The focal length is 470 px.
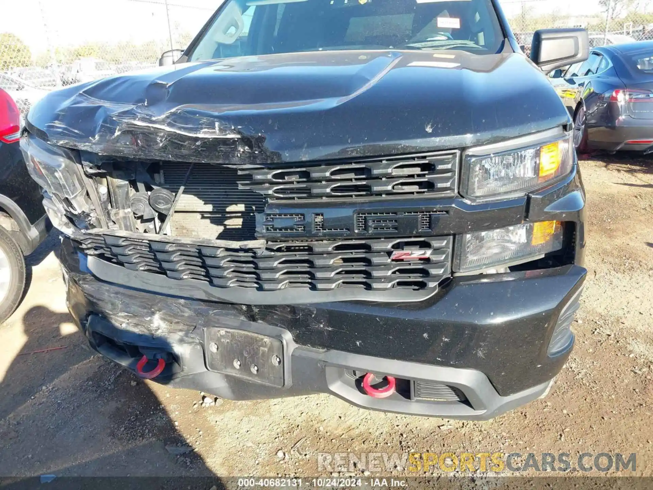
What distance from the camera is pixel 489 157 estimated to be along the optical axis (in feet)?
4.85

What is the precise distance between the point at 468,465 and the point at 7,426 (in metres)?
2.30

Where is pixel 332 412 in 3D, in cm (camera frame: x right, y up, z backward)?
(3, -86, -241)

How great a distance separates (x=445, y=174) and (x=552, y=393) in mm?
1601

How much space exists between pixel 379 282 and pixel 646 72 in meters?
6.20

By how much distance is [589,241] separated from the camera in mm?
4215

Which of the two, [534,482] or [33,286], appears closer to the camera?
[534,482]

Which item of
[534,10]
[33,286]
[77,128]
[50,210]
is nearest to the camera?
[77,128]

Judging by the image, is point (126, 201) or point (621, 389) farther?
point (621, 389)

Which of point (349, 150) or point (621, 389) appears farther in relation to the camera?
point (621, 389)

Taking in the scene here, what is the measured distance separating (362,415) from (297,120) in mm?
1557

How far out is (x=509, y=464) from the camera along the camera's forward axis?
205cm

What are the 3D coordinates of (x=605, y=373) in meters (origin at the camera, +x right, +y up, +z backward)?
(1.52, -0.70, -2.55)

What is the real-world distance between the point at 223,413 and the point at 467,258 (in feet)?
5.18

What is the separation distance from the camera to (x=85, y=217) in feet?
6.56

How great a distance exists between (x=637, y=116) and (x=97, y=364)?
21.1 feet

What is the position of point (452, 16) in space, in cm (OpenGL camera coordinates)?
(74, 134, -276)

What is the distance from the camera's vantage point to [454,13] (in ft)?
9.05

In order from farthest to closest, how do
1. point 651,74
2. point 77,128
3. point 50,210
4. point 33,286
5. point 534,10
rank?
point 534,10, point 651,74, point 33,286, point 50,210, point 77,128

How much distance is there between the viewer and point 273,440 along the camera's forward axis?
226 centimetres

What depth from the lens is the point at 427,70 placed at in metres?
1.82

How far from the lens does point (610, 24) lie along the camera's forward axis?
1382 cm

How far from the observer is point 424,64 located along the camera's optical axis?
1.94 metres
